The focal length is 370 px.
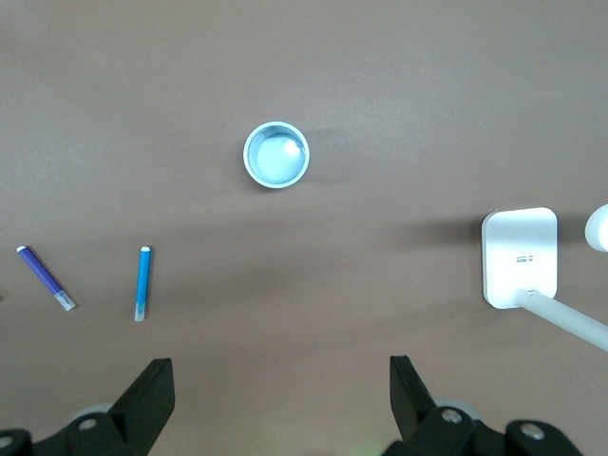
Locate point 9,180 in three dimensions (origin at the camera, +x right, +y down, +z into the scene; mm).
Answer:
(-492, -82, 605)

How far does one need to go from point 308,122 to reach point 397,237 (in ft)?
0.786

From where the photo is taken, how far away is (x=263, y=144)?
1.916 ft

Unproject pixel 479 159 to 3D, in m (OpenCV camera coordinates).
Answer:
(0.282, -0.115, 0.595)

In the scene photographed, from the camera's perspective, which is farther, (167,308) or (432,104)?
(167,308)

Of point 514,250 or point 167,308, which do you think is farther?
point 167,308

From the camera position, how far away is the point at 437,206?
0.609 m

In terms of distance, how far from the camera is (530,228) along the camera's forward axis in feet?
1.959

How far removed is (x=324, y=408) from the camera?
673 millimetres

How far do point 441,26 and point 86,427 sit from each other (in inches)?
25.52

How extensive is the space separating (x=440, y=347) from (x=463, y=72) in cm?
46.3

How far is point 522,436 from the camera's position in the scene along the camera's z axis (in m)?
0.093

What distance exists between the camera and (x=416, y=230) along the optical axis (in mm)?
616

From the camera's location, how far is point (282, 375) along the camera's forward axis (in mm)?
662

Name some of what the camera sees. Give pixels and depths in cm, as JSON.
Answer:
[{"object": "light blue cup", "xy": [249, 156], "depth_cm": 52.4}, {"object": "white stand", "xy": [519, 256], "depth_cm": 60.4}, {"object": "blue marker", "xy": [142, 282], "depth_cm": 62.0}, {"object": "purple marker", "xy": [45, 276], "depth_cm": 61.7}]

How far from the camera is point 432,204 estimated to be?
609mm

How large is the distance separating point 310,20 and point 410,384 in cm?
57.6
